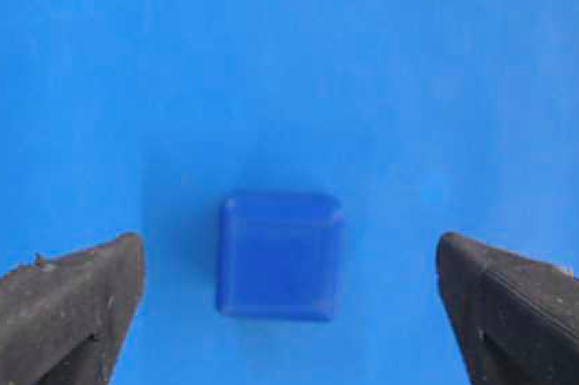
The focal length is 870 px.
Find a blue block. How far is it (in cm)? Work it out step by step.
Location: (279, 256)
Edge pixels: (217, 252), (341, 257)
Size in pixels = √((341 - 217)² + (257 - 252)²) = 124 px
Physical size ≈ 4.1 cm
Distance from the camera = focal length × physical size / size in pixels = 870 × 4.1 / 124 = 28.8 cm
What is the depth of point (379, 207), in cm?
32.2
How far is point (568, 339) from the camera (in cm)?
10.3
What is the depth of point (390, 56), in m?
0.314
